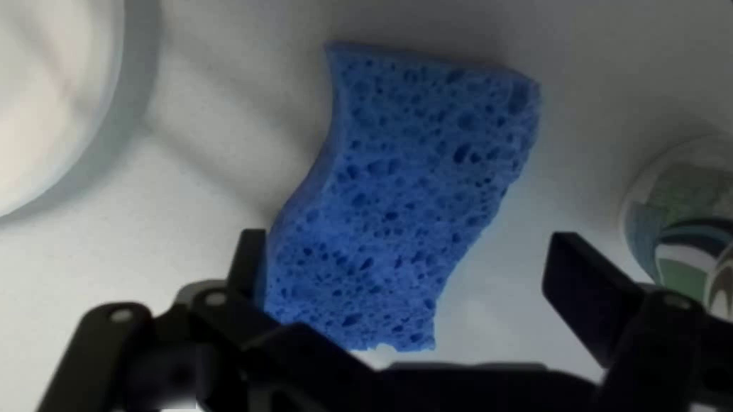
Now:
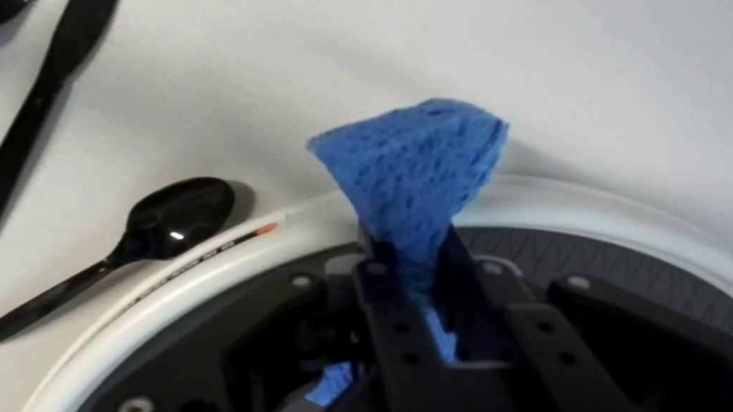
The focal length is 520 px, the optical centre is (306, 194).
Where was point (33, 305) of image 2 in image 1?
out of view
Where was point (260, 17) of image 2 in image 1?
out of view
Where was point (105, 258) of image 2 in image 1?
out of view
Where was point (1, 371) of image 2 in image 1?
out of view
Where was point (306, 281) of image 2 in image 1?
on the gripper
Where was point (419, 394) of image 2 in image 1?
on the gripper
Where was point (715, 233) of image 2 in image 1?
out of view
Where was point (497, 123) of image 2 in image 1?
moved
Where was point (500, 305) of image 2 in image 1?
on the gripper
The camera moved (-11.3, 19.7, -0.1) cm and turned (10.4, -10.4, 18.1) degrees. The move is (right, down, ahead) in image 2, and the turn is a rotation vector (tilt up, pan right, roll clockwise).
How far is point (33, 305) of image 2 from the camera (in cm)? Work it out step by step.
Same point in image 1: out of view, so can't triangulate
Depth by eye ≈ 22.2 cm
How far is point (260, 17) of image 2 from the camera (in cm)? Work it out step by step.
Same point in image 1: out of view, so can't triangulate
Depth by eye ≈ 20.3 cm
